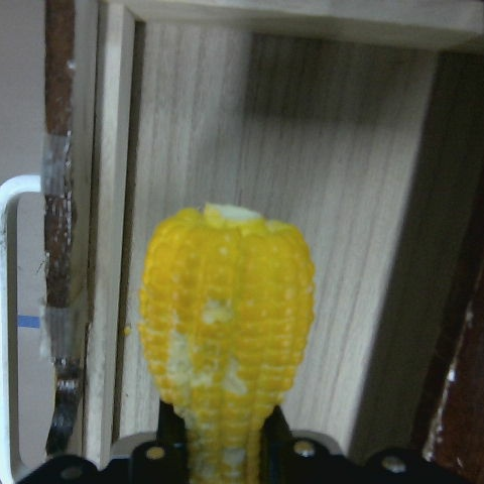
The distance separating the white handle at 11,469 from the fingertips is 0.145 m.
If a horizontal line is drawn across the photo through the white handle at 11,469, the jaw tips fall above it.
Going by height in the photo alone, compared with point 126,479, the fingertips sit higher.
